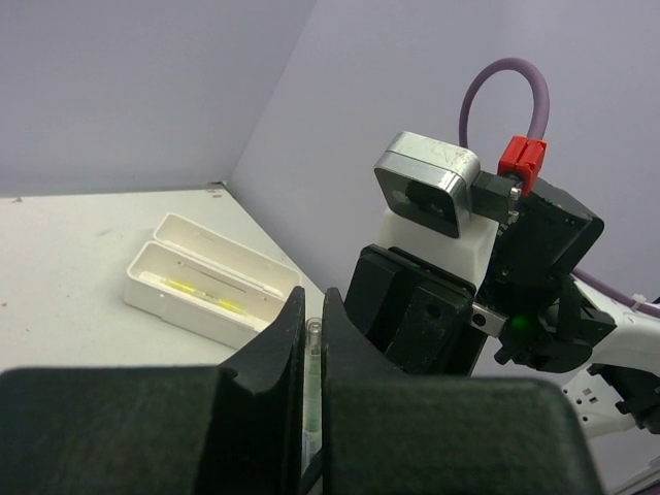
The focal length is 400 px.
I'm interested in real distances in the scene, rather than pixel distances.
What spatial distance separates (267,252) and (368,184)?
0.268m

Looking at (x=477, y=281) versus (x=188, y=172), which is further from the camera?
(x=188, y=172)

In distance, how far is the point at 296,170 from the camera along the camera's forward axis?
37.31 inches

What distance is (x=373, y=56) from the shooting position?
31.85 inches

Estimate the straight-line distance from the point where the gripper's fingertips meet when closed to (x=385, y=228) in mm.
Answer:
79

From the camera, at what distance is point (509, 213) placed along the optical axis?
17.0cm

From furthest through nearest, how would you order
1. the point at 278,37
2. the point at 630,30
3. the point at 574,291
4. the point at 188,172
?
the point at 188,172 > the point at 278,37 > the point at 630,30 > the point at 574,291

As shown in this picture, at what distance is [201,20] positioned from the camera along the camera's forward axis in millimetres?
689

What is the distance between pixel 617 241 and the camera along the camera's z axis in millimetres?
634

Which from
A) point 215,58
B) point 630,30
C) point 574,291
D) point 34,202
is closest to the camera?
point 574,291

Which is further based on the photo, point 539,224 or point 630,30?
point 630,30

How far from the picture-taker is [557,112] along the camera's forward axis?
65.3cm

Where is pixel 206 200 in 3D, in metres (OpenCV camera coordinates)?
(-0.299, -0.115, 0.924)

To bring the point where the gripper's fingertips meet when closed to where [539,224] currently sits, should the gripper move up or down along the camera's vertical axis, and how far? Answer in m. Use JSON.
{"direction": "up", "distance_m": 0.039}

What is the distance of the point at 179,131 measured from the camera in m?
0.831

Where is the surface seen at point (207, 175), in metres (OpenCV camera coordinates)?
(-0.319, -0.185, 0.994)

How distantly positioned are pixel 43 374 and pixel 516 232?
0.239 metres

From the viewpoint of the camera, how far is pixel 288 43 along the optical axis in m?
0.877

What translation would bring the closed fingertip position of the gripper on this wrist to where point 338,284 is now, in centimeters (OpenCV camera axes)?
(1.3, 5.3, 78.0)

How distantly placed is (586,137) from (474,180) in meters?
0.602

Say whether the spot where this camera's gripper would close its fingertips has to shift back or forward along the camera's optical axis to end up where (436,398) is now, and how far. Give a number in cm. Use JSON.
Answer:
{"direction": "back", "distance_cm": 11.3}

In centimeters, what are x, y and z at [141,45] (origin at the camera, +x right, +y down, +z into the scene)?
(-31.7, -33.3, 64.7)

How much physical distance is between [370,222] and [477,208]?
687 mm

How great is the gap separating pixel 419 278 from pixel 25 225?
2.169 ft

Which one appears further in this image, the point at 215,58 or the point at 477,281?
the point at 215,58

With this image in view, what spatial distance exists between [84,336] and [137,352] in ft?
0.227

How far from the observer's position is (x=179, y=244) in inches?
29.26
